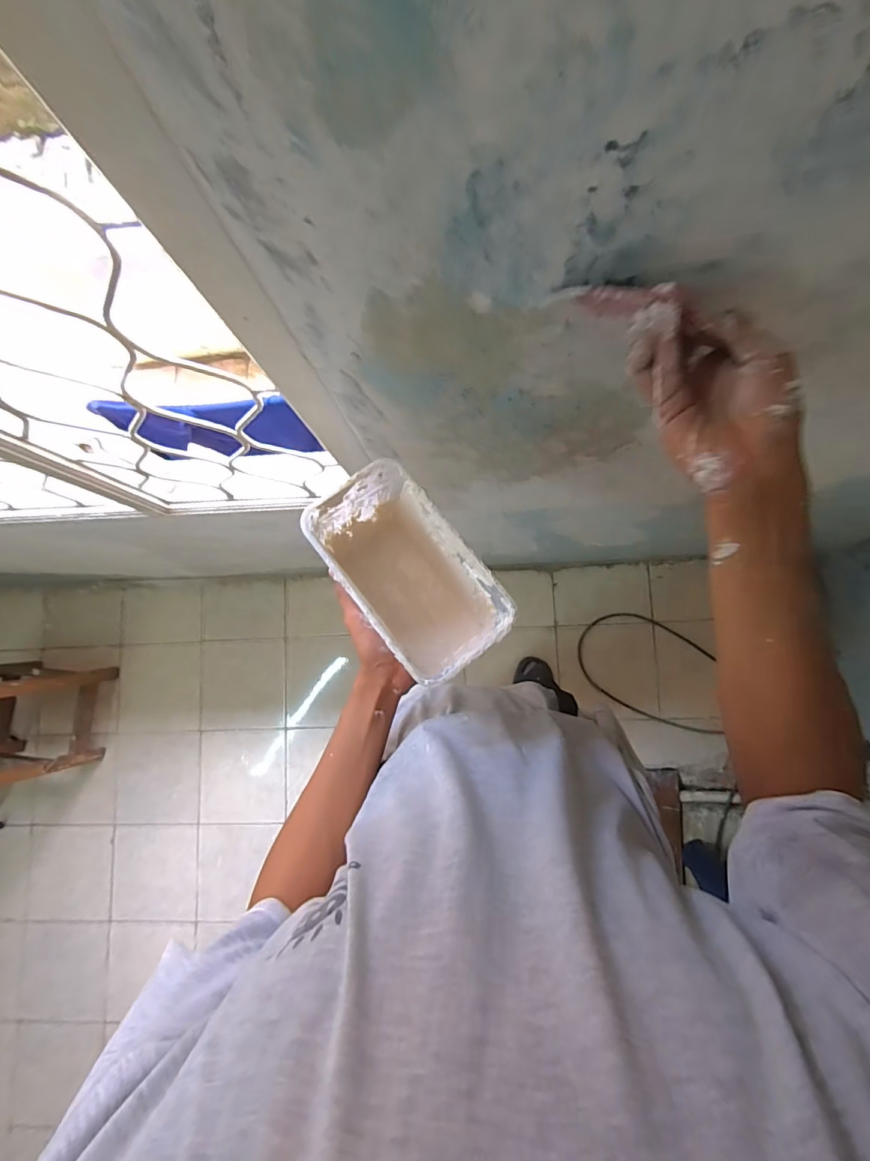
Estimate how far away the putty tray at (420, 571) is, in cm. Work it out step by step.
Opposite edges: (341, 486), (477, 658)
Physical size ≈ 22.7 cm
Apparent size = √((477 − 341)² + (658 − 486)²) = 219 px
Focal length ≈ 480 px
Distance from the camera = focal length × physical size ÷ apparent size = 480 × 22.7 ÷ 219 = 49.8 cm
